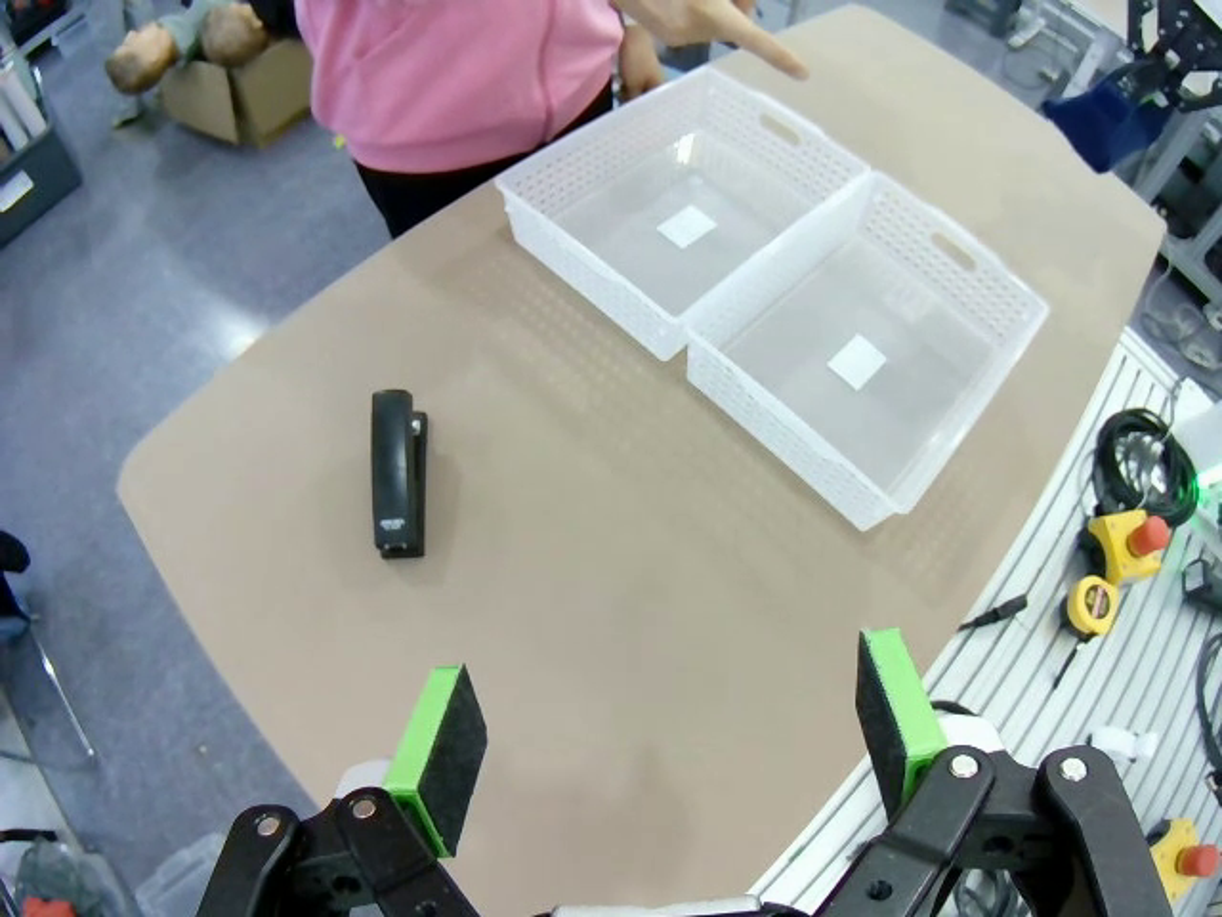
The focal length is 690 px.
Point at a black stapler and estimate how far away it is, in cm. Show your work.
Position in the image: (401, 428)
Edge pixels: (399, 390), (399, 556)
Size in pixels = 556 - 390 = 166 px
True size ≈ 11.9 cm
Depth = focal length · true size / size in pixels = 690 · 11.9 / 166 = 49.5 cm
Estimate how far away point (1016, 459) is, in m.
0.561
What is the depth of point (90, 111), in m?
2.116
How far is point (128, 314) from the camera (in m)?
1.663
